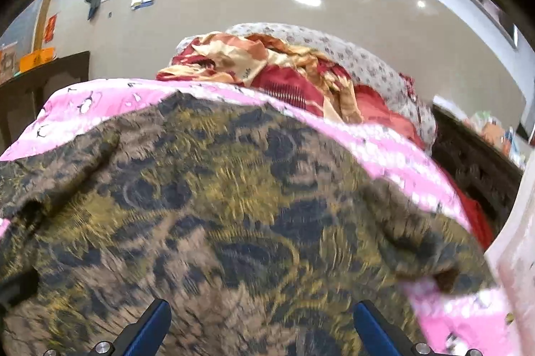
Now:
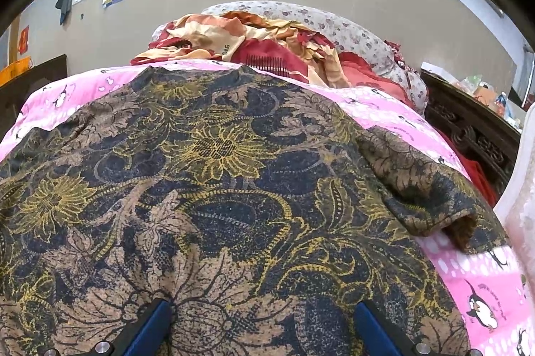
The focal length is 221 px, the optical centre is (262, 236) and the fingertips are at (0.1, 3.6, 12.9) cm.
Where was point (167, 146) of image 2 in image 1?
[193, 180]
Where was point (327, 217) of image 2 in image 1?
[328, 264]
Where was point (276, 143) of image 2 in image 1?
[290, 190]
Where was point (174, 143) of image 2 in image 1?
[199, 177]
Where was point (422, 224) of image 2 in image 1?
[409, 273]
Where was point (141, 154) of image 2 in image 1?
[170, 185]
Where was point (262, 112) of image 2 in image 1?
[280, 156]
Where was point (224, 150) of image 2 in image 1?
[245, 193]
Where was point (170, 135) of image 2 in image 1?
[195, 169]
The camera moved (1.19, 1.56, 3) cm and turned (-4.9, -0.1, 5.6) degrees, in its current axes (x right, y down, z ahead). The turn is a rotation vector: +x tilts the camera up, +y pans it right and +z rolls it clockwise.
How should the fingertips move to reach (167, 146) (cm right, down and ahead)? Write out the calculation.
Match in image 1: (193, 180)
Lens distortion: too large to triangulate
Depth by eye ~ 18.0 cm
Right of the camera ~ -8.9 cm
Down from the camera ~ -8.4 cm
Offset = (right, down, depth) - fingertips = (-8.9, -8.4, 18.0) - (0.1, 3.6, 12.9) = (-9.0, -12.0, 5.1) cm
Between the fingers? no
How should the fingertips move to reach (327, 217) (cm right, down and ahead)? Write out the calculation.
Match in image 1: (328, 264)
Lens distortion: too large to triangulate
Depth by eye ~ 14.7 cm
Right of the camera ~ 4.5 cm
Down from the camera ~ -1.3 cm
Offset = (right, down, depth) - fingertips = (4.5, -1.3, 14.7) - (0.1, 3.6, 12.9) = (4.4, -4.9, 1.8) cm
Between the fingers? no
